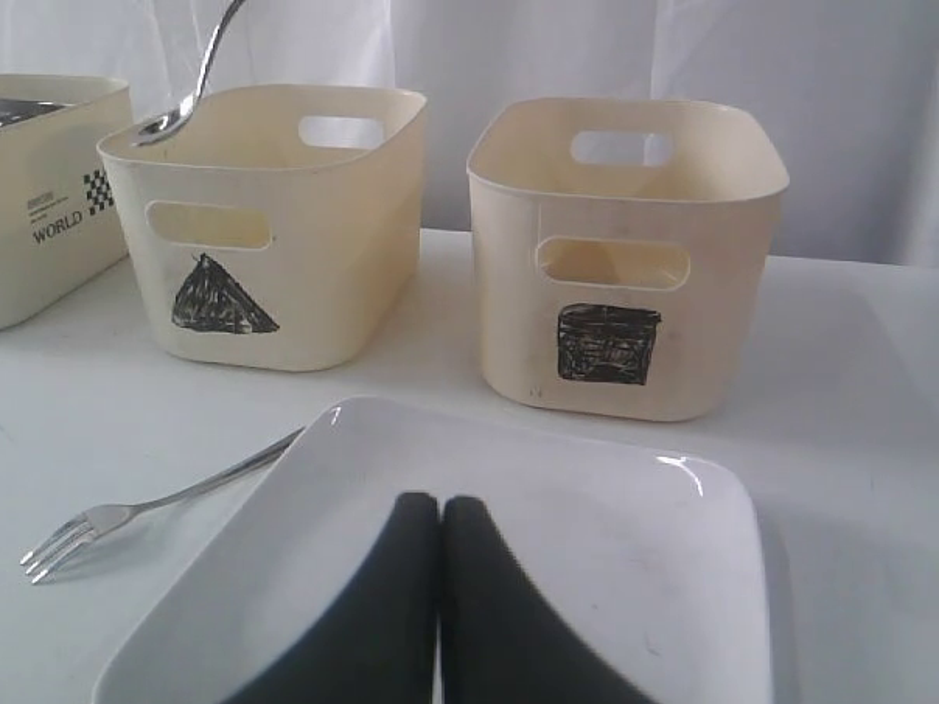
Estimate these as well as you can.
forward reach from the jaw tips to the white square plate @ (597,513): 0.22 meters
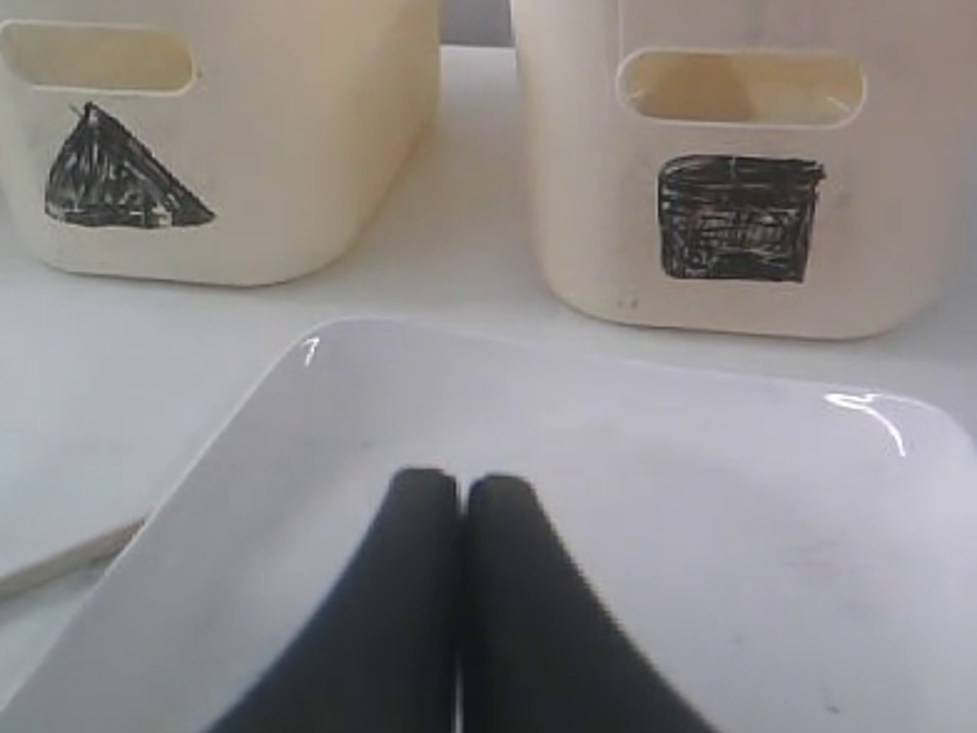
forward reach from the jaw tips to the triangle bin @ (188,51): 0.35 meters
